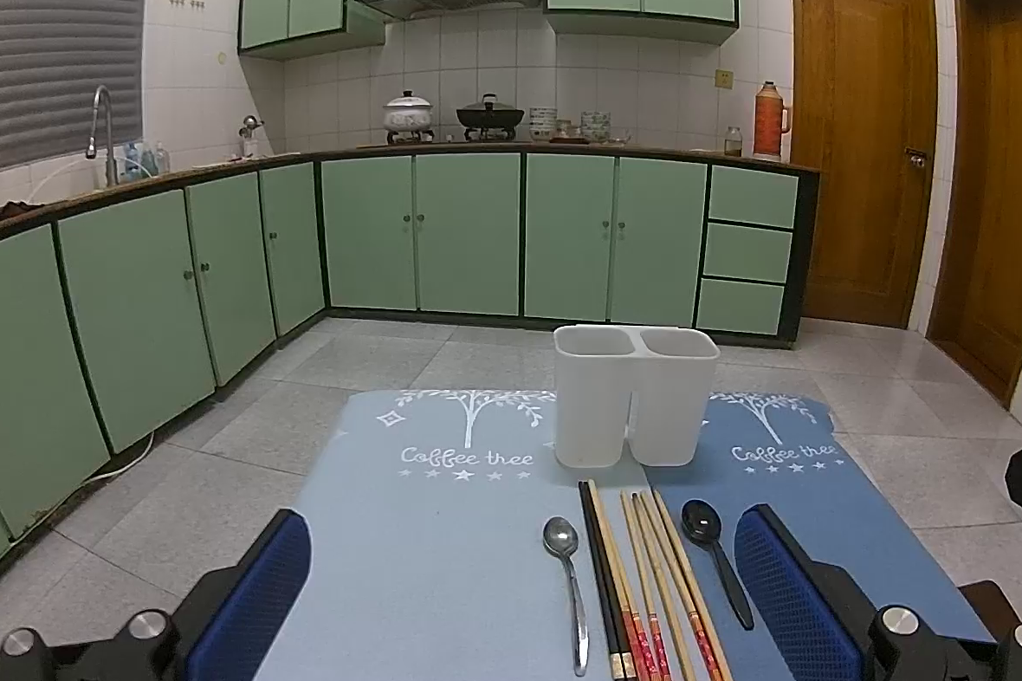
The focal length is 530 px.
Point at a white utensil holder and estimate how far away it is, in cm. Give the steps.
Location: (644, 384)
Edges: (557, 396), (708, 396)
Span in the image = 708 - 557 = 151 px
Physical span ~ 14.3 cm
Depth = focal length * physical span / span in the image = 530 * 14.3 / 151 = 50.2 cm
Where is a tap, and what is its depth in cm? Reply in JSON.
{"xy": [100, 94], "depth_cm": 123.9}
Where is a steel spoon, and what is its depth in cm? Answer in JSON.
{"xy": [558, 536], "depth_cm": 41.1}
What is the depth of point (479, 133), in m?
2.243
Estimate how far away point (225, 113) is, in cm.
211.2
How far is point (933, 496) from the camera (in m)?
1.158
